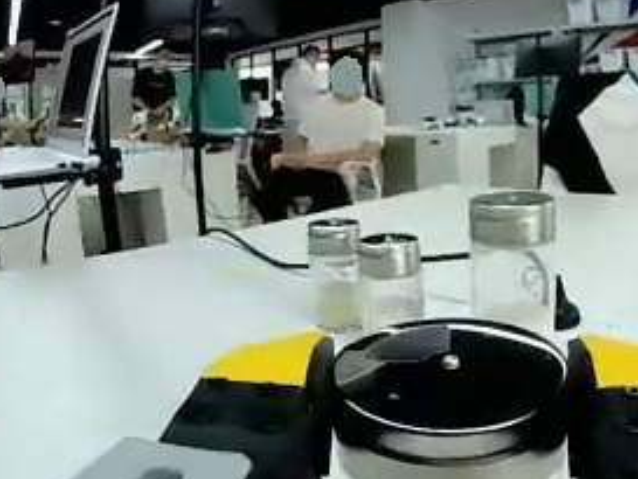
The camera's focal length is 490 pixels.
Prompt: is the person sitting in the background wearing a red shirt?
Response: no, it's white

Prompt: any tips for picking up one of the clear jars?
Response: grip the glass body gently and keep it upright

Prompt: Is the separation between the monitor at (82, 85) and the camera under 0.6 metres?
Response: nope

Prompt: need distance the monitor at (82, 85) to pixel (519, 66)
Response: 3.742 metres

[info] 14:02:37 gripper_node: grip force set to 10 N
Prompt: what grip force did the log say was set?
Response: the grip force was set to 10 N.

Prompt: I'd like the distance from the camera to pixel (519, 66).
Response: 3.650 metres

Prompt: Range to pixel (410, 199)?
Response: 1.014 metres

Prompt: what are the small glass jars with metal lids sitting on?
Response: on the white table

